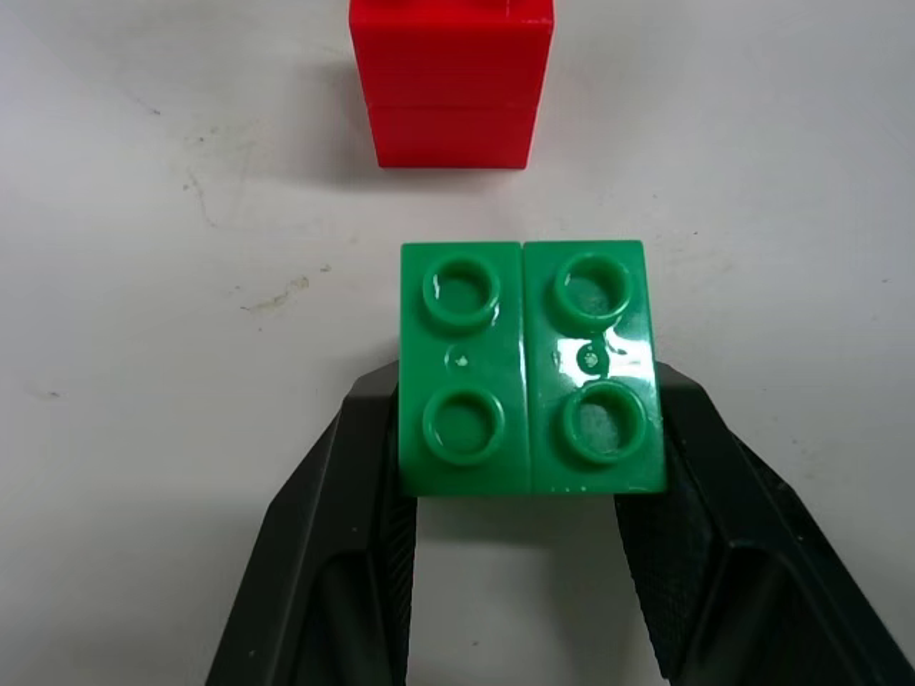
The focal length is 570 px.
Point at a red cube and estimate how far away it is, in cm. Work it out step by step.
Location: (452, 70)
Opposite edges: (362, 83), (541, 83)
Apparent size = 541 - 362 = 179 px
True size ~ 3.0 cm
Depth = focal length * true size / apparent size = 570 * 3.0 / 179 = 9.6 cm
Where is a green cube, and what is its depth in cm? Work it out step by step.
Location: (462, 428)
Opposite edges: (465, 243), (465, 495)
Apparent size = 495 - 243 = 252 px
True size ~ 3.4 cm
Depth = focal length * true size / apparent size = 570 * 3.4 / 252 = 7.7 cm
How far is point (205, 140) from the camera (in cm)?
12.2
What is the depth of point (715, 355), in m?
0.105
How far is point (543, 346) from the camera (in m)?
0.076
